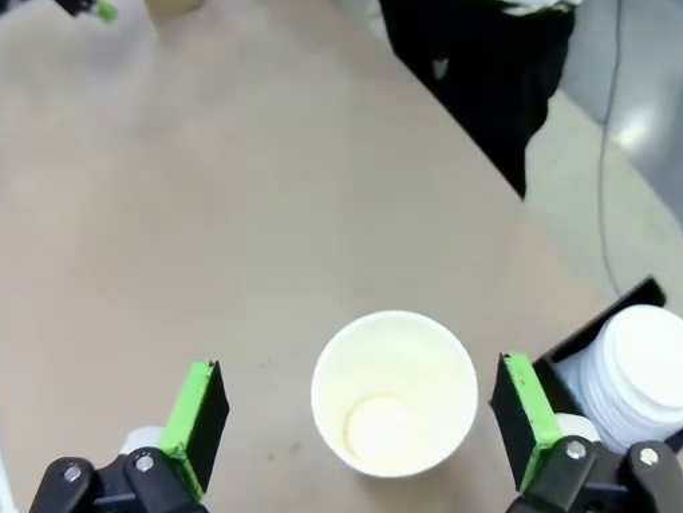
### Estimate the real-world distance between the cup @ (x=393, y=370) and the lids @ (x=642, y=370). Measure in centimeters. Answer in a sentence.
The direct distance between the cup @ (x=393, y=370) and the lids @ (x=642, y=370) works out to 15.8 cm.

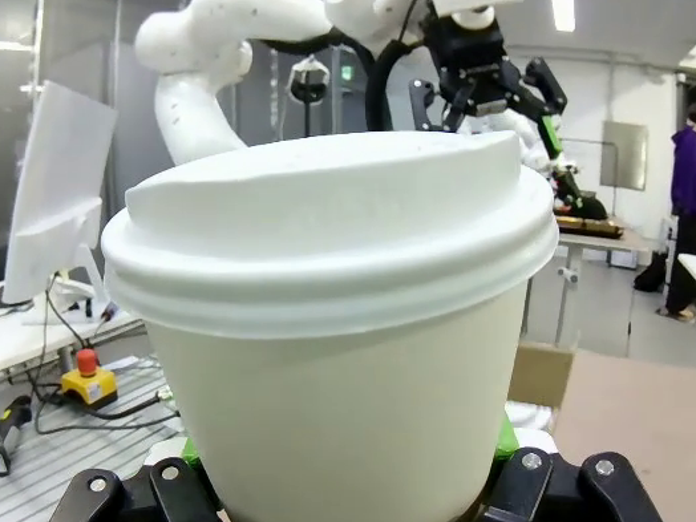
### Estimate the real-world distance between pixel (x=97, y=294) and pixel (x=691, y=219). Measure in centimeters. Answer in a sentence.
The direct distance between pixel (x=97, y=294) and pixel (x=691, y=219) works out to 414.8 cm.

